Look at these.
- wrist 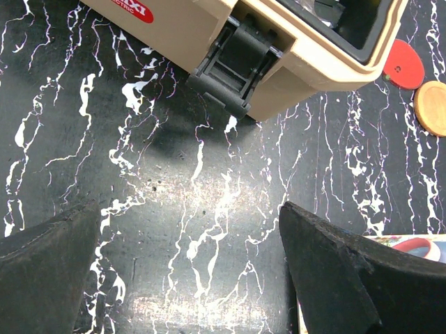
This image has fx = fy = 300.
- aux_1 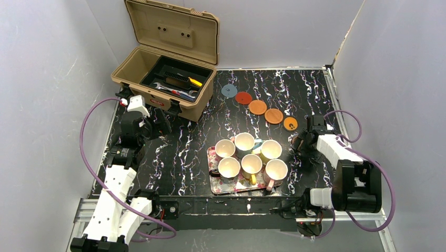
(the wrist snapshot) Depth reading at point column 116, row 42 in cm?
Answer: That's 35.3 centimetres.
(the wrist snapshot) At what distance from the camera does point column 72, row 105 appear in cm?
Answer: Roughly 32.4 centimetres.
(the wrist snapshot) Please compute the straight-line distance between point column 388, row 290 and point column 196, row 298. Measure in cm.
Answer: I get 29.6 centimetres.
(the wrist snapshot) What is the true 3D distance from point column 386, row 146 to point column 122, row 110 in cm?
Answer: Straight line: 37.4 centimetres.
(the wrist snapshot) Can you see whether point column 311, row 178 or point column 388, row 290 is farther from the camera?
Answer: Point column 311, row 178, I'd say.
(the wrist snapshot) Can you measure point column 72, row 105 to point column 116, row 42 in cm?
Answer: ~9.6 centimetres
